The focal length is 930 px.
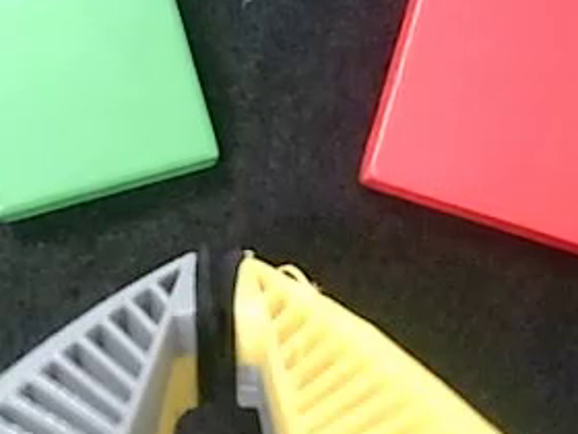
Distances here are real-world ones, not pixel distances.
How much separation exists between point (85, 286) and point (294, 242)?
0.037 meters

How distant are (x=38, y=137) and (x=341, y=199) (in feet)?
0.174

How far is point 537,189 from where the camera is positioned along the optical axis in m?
0.159

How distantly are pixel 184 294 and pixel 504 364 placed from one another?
0.208ft

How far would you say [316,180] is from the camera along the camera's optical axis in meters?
0.166

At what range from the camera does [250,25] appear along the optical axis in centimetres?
17.0

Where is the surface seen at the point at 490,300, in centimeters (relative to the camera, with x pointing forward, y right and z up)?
(16.3, 3.5, -1.4)

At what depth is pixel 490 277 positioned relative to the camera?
164 mm

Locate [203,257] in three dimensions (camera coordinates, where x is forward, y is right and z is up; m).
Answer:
(0.158, -0.014, -0.007)

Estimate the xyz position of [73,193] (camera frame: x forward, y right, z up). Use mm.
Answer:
(154, -36, 4)

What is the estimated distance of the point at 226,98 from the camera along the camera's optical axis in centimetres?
16.7

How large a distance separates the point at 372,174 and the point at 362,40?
0.089ft

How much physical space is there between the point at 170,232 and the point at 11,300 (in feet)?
0.096

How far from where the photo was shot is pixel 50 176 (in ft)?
0.503

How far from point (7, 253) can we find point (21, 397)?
6.3 cm

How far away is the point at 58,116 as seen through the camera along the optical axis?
154 millimetres

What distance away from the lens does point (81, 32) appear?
0.156 metres

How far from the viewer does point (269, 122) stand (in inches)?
6.57
